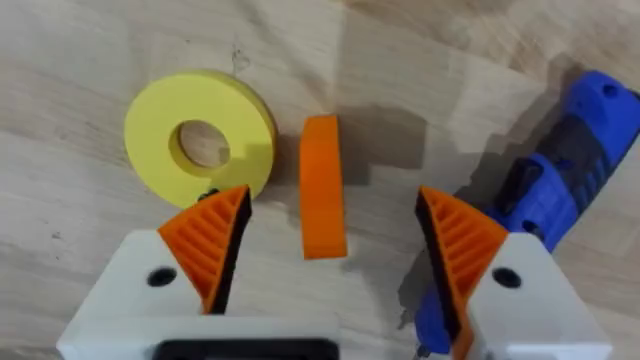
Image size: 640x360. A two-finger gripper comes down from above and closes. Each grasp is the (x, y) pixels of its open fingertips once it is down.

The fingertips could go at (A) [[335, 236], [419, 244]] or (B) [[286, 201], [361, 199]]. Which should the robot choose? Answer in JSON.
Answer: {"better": "B", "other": "finger_hits_object"}

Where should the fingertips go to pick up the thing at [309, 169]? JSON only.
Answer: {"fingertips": [[280, 190], [364, 184]]}

